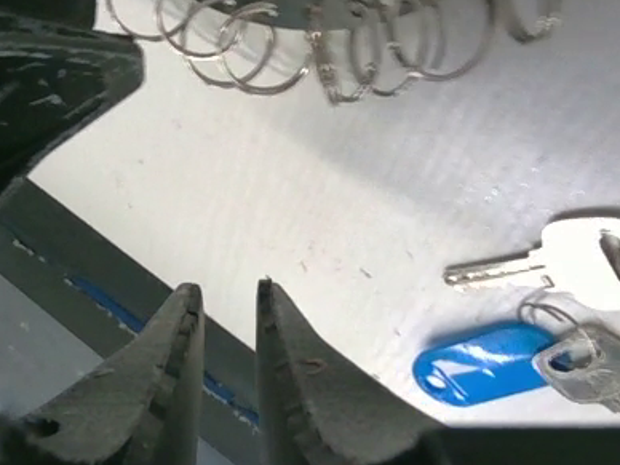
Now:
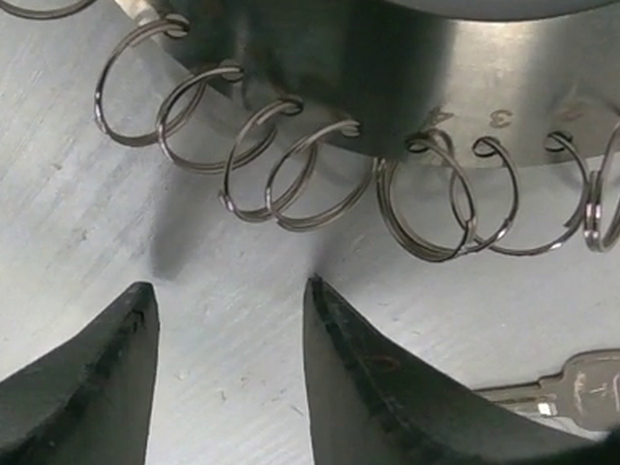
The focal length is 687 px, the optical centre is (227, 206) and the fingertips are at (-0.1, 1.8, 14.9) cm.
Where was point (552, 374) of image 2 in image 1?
[538, 242]
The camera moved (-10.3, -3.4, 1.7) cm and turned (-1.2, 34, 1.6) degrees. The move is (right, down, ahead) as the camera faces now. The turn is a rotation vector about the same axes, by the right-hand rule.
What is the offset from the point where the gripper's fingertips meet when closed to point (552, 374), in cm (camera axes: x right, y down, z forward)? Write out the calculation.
Match in image 1: (538, 242)
Lens distortion: small
With the camera's turn undone = (538, 242) rotated by (1.2, -34, -1.6) degrees = (111, 223)
Shift in x = 111 - 552 = -441 px
Pixels from centre = 111 - 227 = -116 px
Depth = (focal length × move right - pixels from centre × move ahead) / shift = (687 × (-10.3) - (-116) × 1.7) / (-441) = (-7076.1 - (-197.2)) / (-441) = -6878.9 / (-441) = 15.6 cm
Right of the camera = (x - centre x) × depth / focal length = (552 - 227) × 15.6 / 687 = 7.4 cm
Down from the camera = (y - centre y) × depth / focal length = (374 - 206) × 15.6 / 687 = 3.8 cm
Offset = (right, down, depth) - fingertips = (7.4, 3.8, 15.6) - (-0.1, 1.8, 14.9) = (7.5, 2.0, 0.7) cm
If I closed now, would that point be between the fingertips? no
